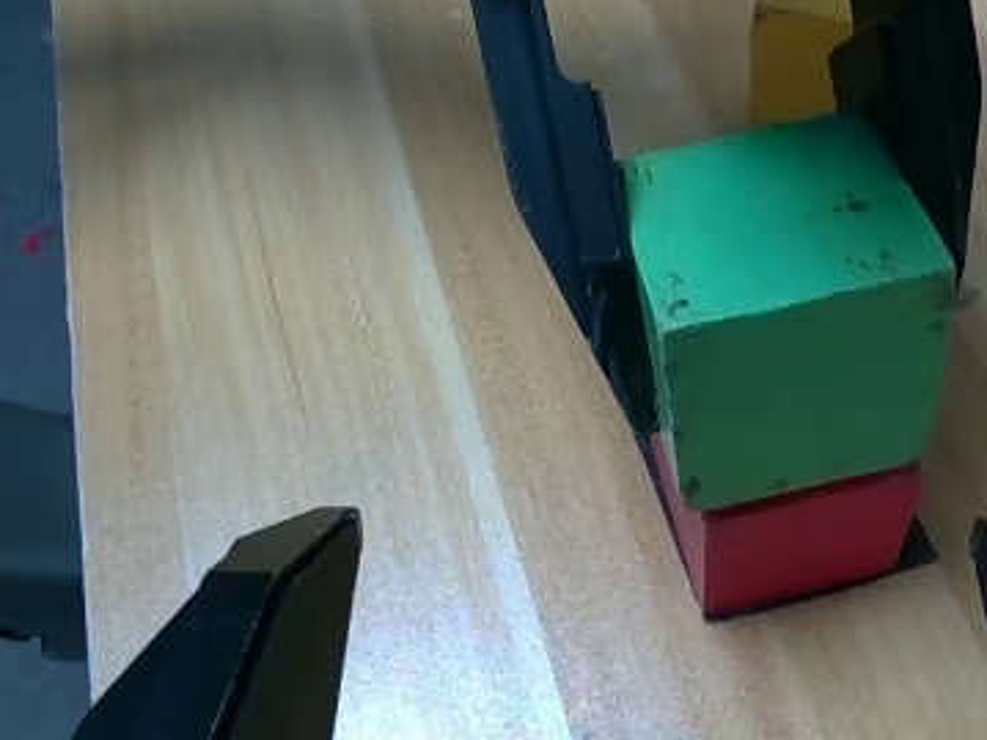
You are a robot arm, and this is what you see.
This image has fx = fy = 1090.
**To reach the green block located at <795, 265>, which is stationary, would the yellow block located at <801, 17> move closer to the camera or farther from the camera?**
Closer

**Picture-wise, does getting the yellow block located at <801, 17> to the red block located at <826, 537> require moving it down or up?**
Down

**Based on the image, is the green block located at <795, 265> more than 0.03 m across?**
Yes

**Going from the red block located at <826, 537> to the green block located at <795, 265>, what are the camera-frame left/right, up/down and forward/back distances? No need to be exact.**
0.02 m left, 0.04 m up, 0.05 m back

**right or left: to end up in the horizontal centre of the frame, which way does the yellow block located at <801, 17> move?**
Left

